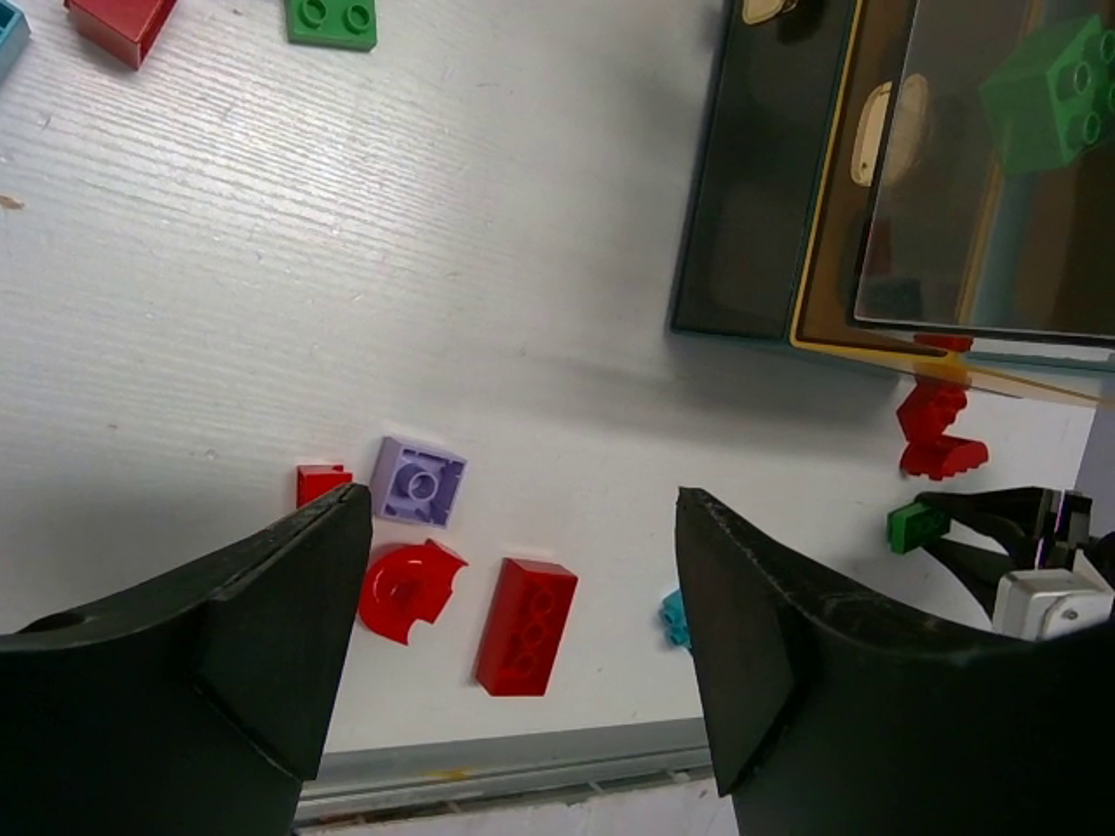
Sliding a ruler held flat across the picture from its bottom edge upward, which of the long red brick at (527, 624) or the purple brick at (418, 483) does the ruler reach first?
the long red brick
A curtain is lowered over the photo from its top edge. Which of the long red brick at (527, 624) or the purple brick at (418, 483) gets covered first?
the purple brick
